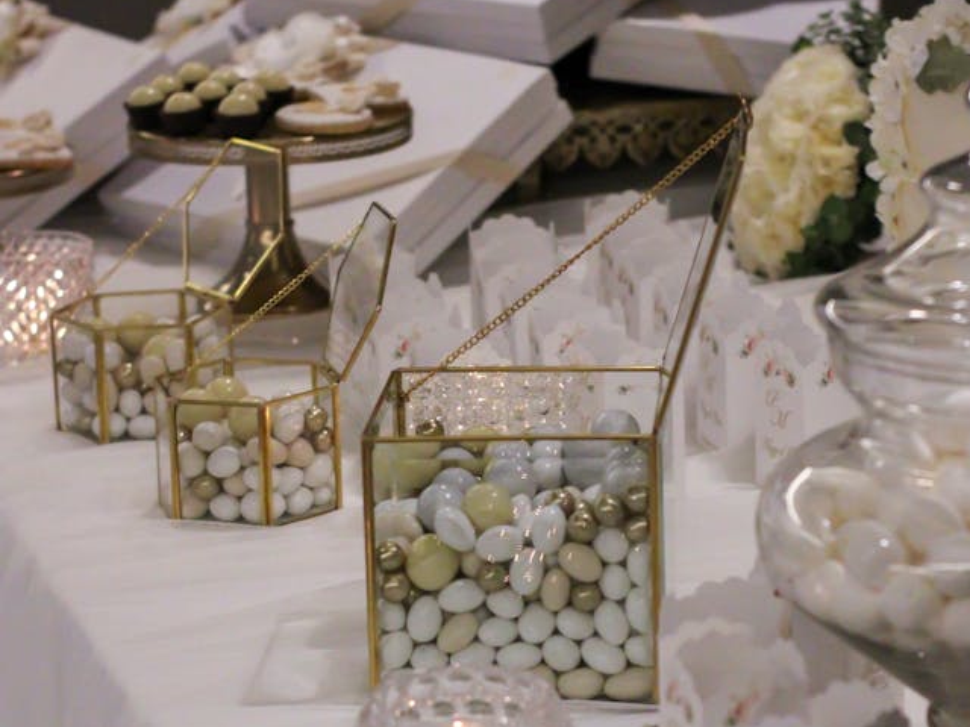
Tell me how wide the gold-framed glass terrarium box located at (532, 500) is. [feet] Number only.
0.5
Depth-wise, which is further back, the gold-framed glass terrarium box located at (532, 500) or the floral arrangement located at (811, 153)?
floral arrangement
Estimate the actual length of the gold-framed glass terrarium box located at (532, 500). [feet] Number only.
0.9
